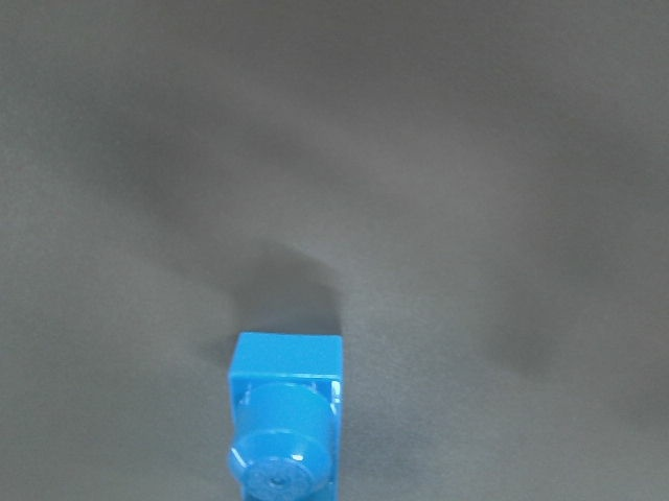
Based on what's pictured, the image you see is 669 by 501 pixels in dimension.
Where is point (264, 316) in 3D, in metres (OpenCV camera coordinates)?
(-0.022, 0.020, 0.150)

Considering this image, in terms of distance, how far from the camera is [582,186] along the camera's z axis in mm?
126

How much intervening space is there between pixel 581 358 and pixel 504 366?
24mm

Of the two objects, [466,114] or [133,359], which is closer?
[466,114]

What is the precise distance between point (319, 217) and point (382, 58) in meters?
0.043

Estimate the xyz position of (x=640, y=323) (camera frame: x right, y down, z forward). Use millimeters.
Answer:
(93, 21, 148)

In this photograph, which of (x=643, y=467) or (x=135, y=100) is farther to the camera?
(x=643, y=467)

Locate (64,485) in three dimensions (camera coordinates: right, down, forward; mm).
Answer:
(-109, 93, 194)

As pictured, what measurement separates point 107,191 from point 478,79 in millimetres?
99

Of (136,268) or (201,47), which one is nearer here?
(201,47)

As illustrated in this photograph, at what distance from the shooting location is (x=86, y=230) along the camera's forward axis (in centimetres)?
13.6

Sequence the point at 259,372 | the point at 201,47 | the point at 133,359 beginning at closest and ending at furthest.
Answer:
the point at 201,47 → the point at 259,372 → the point at 133,359

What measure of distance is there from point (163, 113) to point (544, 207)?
0.331 ft

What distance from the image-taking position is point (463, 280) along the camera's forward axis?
14.2cm

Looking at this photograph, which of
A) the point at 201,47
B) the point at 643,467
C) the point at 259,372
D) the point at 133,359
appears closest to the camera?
the point at 201,47

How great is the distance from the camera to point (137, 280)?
0.472 feet

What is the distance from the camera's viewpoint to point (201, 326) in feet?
0.499

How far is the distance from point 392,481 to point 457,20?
6.38 inches

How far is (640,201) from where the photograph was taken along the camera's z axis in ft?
0.421

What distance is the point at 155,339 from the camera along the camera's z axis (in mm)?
155

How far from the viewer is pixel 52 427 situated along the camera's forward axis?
177 mm

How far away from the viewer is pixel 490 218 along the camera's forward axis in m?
0.132

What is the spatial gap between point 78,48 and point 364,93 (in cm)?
6.7
